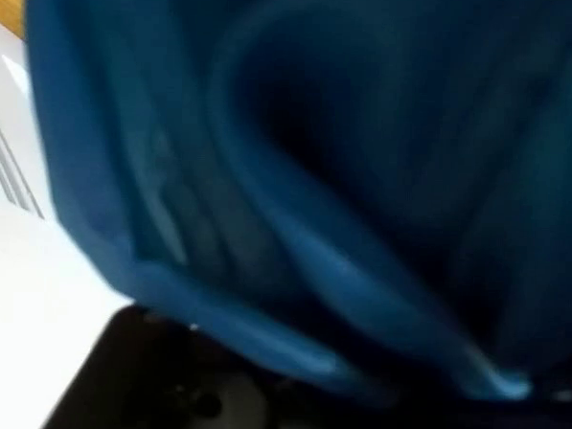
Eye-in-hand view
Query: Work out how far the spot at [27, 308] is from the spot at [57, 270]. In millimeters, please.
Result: Close to 94 mm.
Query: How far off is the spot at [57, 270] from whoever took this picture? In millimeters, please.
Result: It's about 596 mm away.
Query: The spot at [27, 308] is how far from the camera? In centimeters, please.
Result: The camera is 51 cm from the spot at [27, 308].
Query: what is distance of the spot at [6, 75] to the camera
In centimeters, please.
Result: The depth is 102 cm.
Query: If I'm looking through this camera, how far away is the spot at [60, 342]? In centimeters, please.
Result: Around 50 cm.
